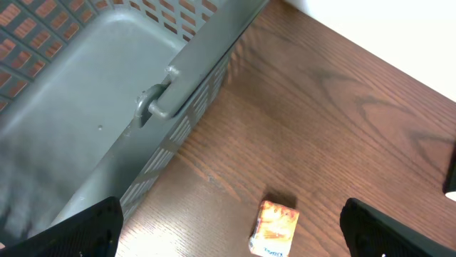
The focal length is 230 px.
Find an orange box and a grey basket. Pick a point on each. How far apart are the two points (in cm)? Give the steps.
Orange box: at (269, 243), depth: about 32.0 cm
Grey basket: at (110, 86), depth: about 37.6 cm
Offset across the image: about 34.0 cm
Depth offset = 37.6 - 32.0 = 5.6 cm
Distance = sqrt(offset across the image^2 + depth offset^2) = sqrt(34.0^2 + 5.6^2) = 34.5 cm
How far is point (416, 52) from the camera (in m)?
0.375
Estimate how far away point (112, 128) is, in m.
0.362
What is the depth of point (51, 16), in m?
0.314
